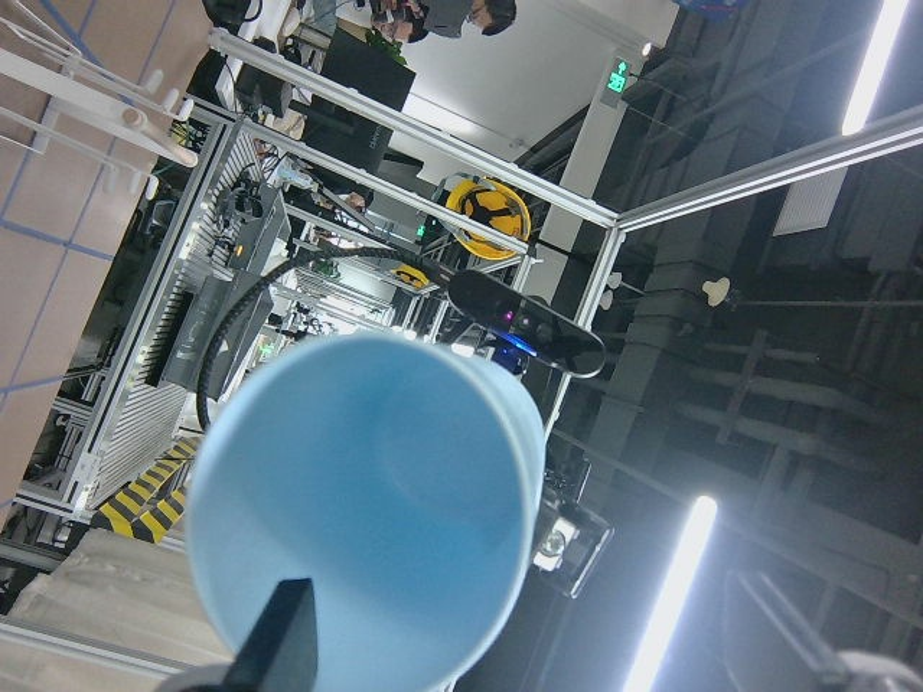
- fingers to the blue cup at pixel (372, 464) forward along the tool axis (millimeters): 50
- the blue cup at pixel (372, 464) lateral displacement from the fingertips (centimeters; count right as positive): -4
